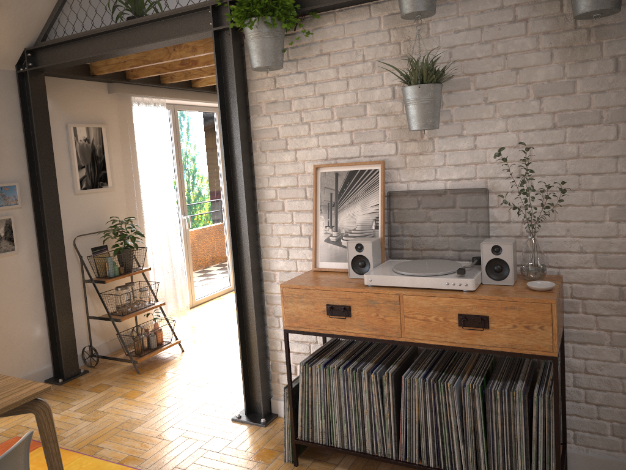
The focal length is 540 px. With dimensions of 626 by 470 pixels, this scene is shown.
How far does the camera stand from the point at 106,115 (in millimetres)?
4772

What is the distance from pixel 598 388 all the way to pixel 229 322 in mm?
3637

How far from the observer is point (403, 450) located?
252 centimetres

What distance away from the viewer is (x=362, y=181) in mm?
2869

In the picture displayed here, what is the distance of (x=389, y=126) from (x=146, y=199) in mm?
3085

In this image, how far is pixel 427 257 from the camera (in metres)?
2.77

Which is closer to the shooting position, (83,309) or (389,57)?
(389,57)

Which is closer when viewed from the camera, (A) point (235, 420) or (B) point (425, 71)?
(B) point (425, 71)

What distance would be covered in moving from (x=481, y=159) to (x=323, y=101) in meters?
0.90

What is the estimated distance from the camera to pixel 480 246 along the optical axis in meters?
2.40

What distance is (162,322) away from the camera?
17.2 feet

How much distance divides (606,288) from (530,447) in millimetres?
777

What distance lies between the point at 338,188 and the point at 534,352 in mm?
1271

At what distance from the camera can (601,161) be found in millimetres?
2384

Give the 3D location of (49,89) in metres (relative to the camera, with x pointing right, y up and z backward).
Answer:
(-2.08, 0.97, -4.28)

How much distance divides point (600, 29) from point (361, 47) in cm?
111

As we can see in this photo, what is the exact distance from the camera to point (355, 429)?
2.63m

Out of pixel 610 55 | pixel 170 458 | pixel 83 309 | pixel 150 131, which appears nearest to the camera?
pixel 610 55

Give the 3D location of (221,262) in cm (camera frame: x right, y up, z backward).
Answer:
(-111, -62, -655)

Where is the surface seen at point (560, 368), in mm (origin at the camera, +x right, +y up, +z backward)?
(1149, -728, -2517)

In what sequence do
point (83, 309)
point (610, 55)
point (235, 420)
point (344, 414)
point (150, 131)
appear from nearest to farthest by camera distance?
point (610, 55) → point (344, 414) → point (235, 420) → point (83, 309) → point (150, 131)

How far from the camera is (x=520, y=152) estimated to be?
8.32 feet
